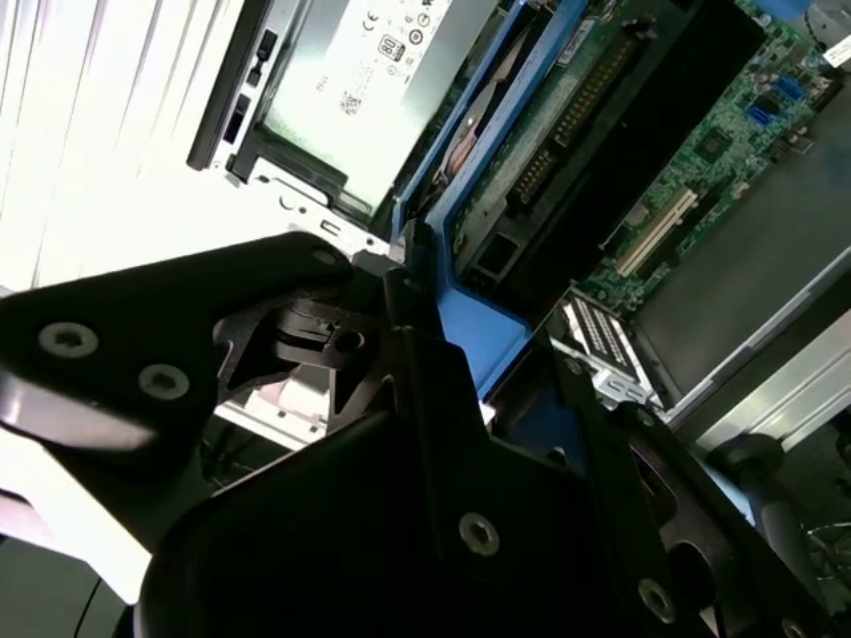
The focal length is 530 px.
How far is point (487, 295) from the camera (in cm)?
14.1
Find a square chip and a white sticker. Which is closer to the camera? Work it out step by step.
Square chip: at (716, 142), depth ≈ 40.4 cm
White sticker: at (379, 45), depth ≈ 25.8 cm
Compare the depths: 25.8 < 40.4
Closer: white sticker
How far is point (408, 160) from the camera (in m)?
0.287
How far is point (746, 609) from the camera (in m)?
0.085
